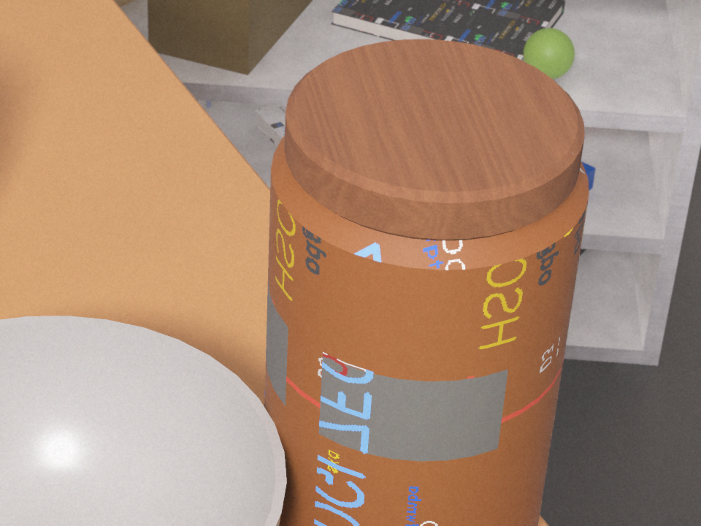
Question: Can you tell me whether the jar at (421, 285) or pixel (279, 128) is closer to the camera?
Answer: The closer one is the jar at (421, 285).

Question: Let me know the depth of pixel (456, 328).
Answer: Somewhere near 47.0 cm.

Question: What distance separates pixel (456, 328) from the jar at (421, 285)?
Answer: I'd say 1.7 cm.

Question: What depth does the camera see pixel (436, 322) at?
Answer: Around 46.8 cm.

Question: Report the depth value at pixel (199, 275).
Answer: Somewhere near 66.9 cm.

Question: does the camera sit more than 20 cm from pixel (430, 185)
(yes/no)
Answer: yes

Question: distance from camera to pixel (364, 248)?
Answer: That's 46.1 cm.

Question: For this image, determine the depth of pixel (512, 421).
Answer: Roughly 49.9 cm from the viewpoint.

